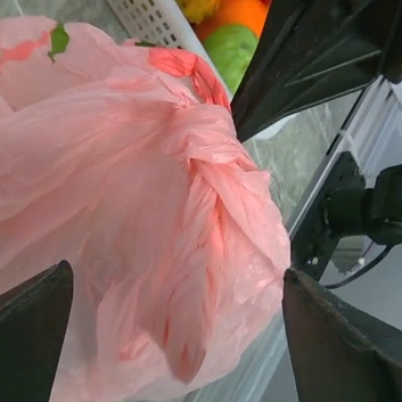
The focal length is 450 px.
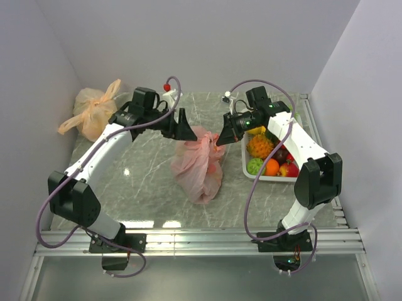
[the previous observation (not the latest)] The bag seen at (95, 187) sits 0.079 metres from the gripper's fingertips.
